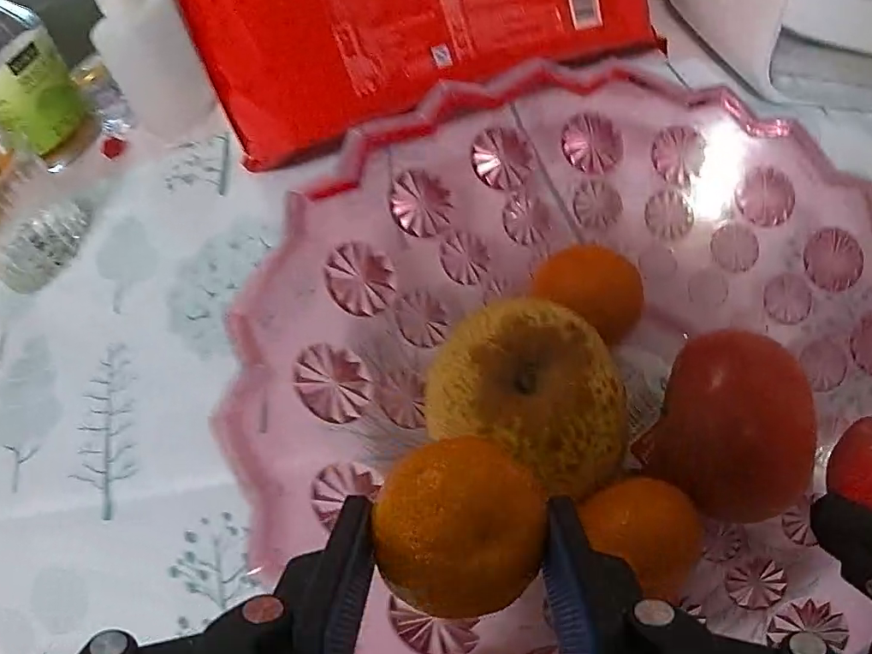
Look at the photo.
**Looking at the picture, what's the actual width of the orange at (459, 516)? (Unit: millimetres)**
36 millimetres.

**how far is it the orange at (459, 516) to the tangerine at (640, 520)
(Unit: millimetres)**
66 millimetres.

